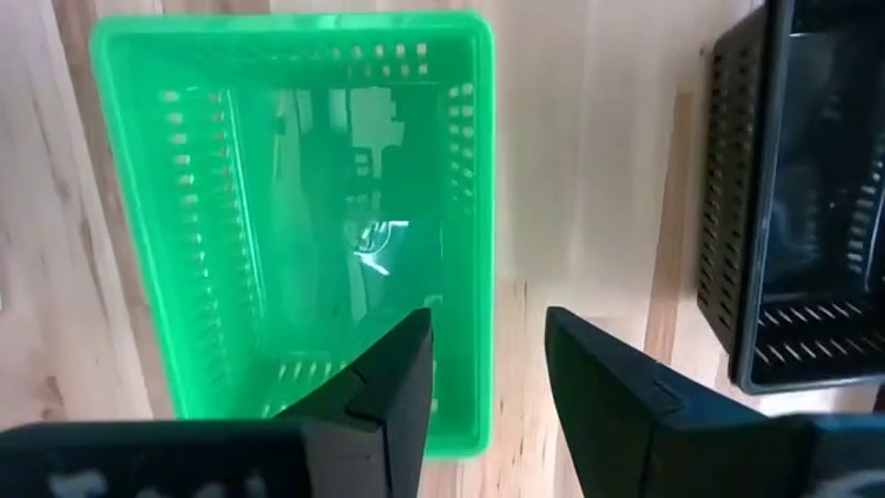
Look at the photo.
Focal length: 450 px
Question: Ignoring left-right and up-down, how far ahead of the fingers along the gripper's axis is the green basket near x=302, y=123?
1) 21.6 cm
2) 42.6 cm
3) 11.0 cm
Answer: 3

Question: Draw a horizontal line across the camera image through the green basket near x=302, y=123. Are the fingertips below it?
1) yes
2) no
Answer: 1

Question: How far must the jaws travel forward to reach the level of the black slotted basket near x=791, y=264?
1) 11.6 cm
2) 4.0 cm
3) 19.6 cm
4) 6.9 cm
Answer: 1

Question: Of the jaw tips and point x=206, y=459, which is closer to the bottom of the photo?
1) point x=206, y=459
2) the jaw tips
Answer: 1

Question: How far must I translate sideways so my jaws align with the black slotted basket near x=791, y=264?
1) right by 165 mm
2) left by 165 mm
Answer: 1

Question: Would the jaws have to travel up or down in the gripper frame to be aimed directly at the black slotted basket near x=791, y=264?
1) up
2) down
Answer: 2

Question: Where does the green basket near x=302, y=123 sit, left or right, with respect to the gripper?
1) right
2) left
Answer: 2

